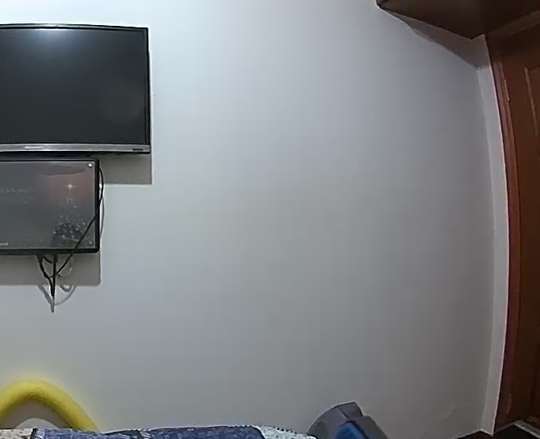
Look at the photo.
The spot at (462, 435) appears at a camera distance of 2.20 metres.
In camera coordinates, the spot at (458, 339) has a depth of 2.18 metres.
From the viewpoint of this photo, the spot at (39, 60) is 1.40 metres away.
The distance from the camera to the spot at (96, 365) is 1.47 metres.
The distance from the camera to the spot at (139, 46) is 1.55 metres.
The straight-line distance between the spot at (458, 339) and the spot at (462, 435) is 0.51 metres.
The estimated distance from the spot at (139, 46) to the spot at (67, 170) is 0.49 metres.
